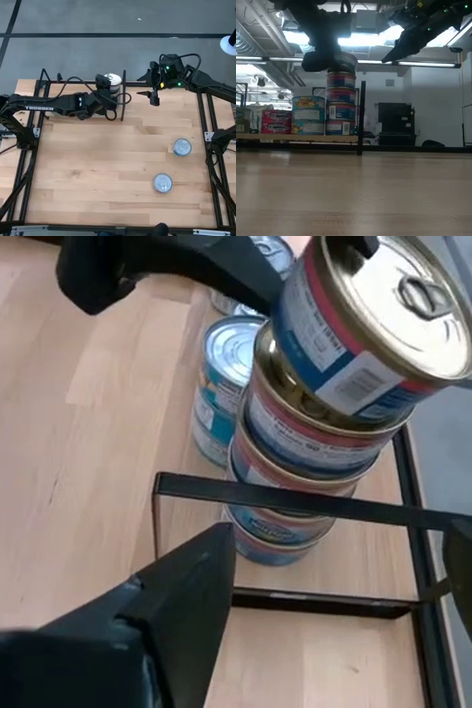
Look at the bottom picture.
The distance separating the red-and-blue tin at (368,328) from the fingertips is 8 centimetres.
